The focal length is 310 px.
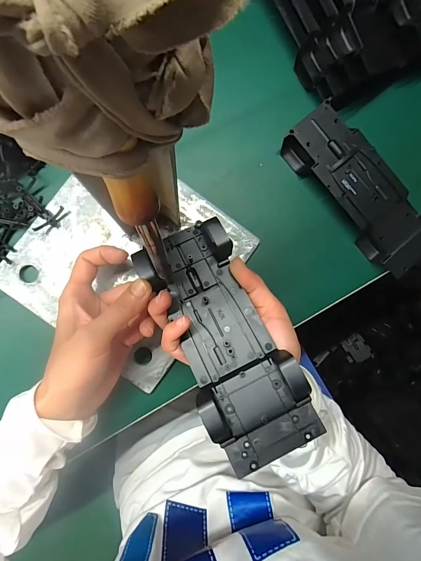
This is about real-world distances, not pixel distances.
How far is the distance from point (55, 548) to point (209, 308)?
0.457m

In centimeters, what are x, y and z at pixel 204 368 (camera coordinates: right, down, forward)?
(-0.5, 7.0, 24.2)

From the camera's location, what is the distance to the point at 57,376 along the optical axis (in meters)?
0.229

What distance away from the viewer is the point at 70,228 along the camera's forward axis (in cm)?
30.9

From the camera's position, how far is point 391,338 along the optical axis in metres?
0.916

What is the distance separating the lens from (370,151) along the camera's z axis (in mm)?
323

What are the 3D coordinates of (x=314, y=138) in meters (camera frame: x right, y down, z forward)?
(0.109, -0.148, 0.320)

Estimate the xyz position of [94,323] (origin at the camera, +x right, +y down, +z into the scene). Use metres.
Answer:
(-0.085, 0.032, 0.224)

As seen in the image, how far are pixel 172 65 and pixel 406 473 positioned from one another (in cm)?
94.2

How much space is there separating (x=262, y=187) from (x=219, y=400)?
0.225 meters

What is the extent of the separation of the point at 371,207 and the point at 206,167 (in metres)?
0.181

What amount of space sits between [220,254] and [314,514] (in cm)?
30.0

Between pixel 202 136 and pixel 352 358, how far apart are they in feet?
2.806

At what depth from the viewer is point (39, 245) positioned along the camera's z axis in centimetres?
30.7

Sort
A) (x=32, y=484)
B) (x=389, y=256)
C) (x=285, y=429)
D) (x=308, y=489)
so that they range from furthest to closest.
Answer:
(x=389, y=256) > (x=308, y=489) > (x=32, y=484) > (x=285, y=429)

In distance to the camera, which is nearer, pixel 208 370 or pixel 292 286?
pixel 208 370

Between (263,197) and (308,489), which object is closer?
(308,489)

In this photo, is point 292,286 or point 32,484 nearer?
point 32,484

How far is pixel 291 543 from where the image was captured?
22.6 centimetres

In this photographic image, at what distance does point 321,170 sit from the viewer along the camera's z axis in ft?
1.048

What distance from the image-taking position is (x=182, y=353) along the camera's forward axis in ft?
0.804

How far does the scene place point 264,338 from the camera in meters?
0.244

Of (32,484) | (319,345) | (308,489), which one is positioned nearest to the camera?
(32,484)
